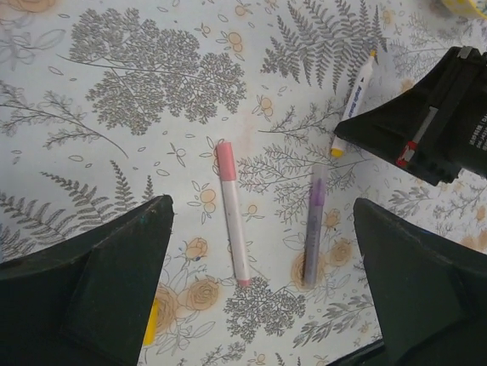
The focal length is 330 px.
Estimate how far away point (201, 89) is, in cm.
26.7
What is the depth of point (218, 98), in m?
0.274
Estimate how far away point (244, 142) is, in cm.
28.7
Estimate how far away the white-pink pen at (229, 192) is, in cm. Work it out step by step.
Real span ≈ 12.2 cm
Opposite edges: (223, 142), (242, 285)
Span in pixels = sqrt((242 - 223)^2 + (285 - 142)^2) = 144 px
Depth = focal length * real span / span in pixels = 330 * 12.2 / 144 = 28.0 cm
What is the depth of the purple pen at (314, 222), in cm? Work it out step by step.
Real span ≈ 12.1 cm
Opposite edges: (308, 289), (320, 165)
Span in pixels = sqrt((320 - 308)^2 + (289 - 165)^2) = 125 px
Depth = focal length * real span / span in pixels = 330 * 12.1 / 125 = 31.9 cm
